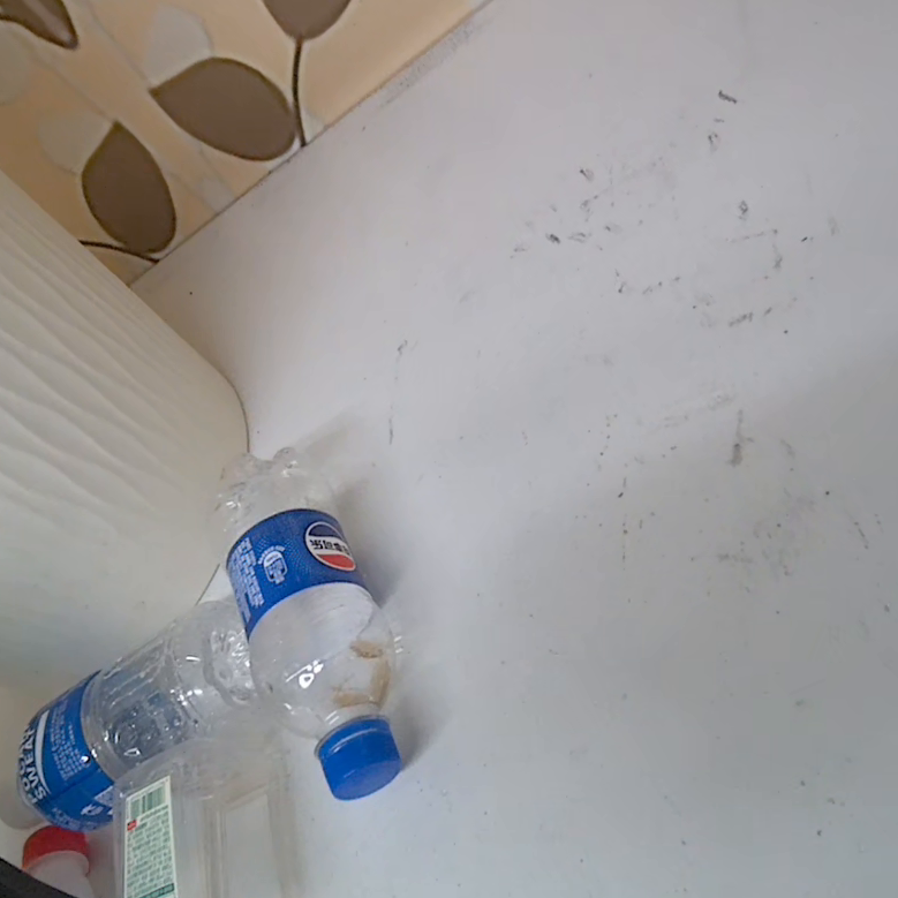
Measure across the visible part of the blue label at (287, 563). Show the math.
Real size: about 5.3 cm
Edge pixels: (231, 586), (345, 541)
Size in the image = sqrt((345 - 231)^2 + (586 - 541)^2) = 123 px
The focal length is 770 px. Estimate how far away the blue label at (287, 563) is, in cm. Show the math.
Depth = focal length * real size / size in the image = 770 * 5.3 / 123 = 33.2 cm
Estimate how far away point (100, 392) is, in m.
0.370
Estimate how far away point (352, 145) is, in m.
0.529
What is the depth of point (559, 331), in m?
0.370
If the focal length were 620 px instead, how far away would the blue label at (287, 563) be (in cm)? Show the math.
Depth = focal length * real size / size in the image = 620 * 5.3 / 123 = 26.7 cm
